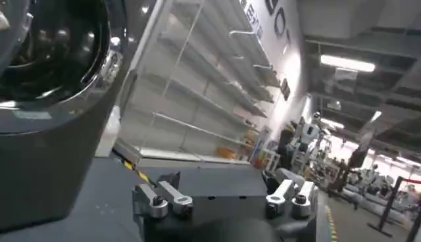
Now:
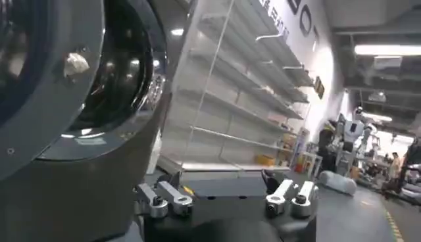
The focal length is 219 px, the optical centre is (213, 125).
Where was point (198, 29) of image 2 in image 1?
[171, 13]
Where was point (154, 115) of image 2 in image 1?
[108, 94]
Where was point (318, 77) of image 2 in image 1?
[285, 79]
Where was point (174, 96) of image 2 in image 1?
[139, 79]
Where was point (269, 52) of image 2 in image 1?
[241, 48]
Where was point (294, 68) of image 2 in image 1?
[263, 67]
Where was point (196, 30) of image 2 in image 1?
[168, 13]
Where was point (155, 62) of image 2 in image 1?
[115, 38]
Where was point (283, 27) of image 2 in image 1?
[257, 26]
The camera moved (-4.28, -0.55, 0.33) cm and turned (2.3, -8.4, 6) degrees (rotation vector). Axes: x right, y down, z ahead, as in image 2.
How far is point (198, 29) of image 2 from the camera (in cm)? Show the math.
Match in image 1: (171, 13)
Lens distortion: small
Without the rotation = (171, 13) rotated by (-2.3, 8.4, -6) degrees = (194, 29)
Parallax in x = 194 - 198 = -4 px, too small to triangulate
Depth: about 194.9 cm
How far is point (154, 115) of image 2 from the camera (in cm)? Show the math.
Match in image 1: (108, 94)
Lens distortion: small
Without the rotation = (108, 94) rotated by (-2.3, 8.4, -6) degrees = (143, 113)
Parallax in x = 143 - 154 = -11 px
Pixels from centre = 143 - 213 = -70 px
Depth = (focal length * move right - pixels from centre * move ahead) / parallax = (219 * (-4.28) - (-70) * 0.33) / (-11) = (-937.32 - (-23.1)) / (-11) = -914.22 / (-11) = 83.1 cm
